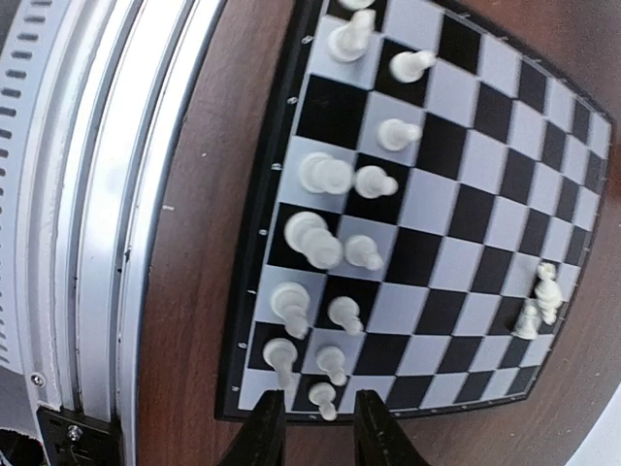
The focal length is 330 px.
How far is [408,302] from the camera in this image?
0.597ft

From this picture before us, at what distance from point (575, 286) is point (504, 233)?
12.2 cm

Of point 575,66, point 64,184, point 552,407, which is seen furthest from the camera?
point 552,407

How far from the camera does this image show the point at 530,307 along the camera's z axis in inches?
8.07

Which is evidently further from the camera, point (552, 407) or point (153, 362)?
point (552, 407)

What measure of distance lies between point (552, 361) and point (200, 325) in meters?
0.339

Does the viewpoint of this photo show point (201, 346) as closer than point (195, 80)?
No

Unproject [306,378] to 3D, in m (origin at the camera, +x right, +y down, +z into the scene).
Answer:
(-0.005, 0.086, 0.180)

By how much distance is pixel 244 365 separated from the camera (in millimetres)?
170

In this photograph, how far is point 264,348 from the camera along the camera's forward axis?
0.555 ft

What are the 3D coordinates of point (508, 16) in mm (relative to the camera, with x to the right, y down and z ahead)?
(137, -152, 172)

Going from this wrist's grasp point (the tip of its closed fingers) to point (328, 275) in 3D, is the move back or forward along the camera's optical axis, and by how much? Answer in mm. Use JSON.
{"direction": "forward", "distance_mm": 75}

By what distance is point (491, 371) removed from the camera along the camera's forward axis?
0.716ft

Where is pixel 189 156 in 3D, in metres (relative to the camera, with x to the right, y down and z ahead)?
(-0.063, -0.037, 0.155)

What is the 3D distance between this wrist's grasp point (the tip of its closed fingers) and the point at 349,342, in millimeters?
90

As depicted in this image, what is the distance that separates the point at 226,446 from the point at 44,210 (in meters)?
0.200

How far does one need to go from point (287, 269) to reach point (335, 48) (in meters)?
0.109

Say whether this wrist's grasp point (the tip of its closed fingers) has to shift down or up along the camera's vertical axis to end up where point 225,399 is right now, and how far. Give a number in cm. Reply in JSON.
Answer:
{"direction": "down", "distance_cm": 4.5}

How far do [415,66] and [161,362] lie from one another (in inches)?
8.56

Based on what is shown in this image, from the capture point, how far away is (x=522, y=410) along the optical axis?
0.276 metres

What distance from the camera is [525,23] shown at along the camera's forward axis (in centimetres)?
17.6

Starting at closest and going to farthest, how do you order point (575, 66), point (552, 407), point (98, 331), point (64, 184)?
point (64, 184) → point (98, 331) → point (575, 66) → point (552, 407)

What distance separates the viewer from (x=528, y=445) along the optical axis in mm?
309

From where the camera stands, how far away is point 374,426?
0.072m

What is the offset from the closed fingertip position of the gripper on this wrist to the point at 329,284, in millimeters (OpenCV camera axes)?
(5, -27, 76)

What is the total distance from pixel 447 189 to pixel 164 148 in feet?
0.498

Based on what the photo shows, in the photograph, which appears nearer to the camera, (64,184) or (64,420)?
(64,184)
